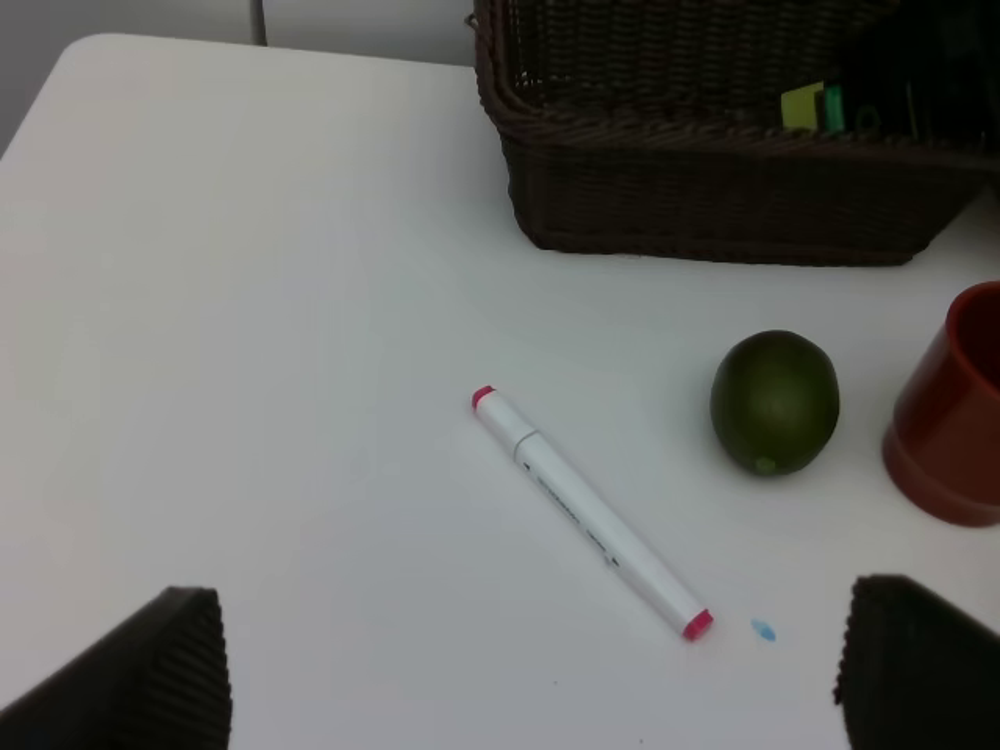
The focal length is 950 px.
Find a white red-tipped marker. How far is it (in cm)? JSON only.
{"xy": [591, 513], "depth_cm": 44.1}
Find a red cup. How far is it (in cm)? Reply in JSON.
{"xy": [952, 416], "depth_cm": 41.4}
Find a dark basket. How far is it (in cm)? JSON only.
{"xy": [705, 203], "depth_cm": 51.7}
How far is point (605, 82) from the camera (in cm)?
65.7
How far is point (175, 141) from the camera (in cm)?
59.1
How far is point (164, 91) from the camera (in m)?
0.619
